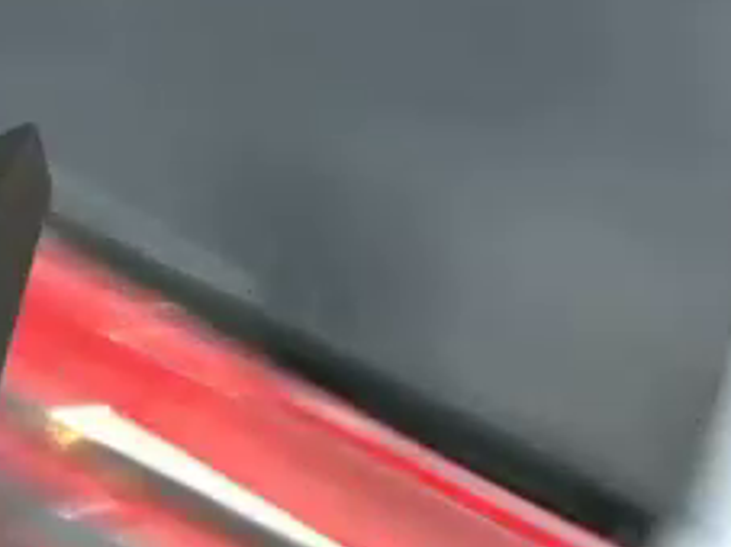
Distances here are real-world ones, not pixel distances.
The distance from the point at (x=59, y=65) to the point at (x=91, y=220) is 4 cm.
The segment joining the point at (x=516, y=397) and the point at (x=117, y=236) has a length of 8 cm.
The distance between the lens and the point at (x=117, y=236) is 20 cm.
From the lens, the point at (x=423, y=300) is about 20 cm away.
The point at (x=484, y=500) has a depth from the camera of 19 cm.
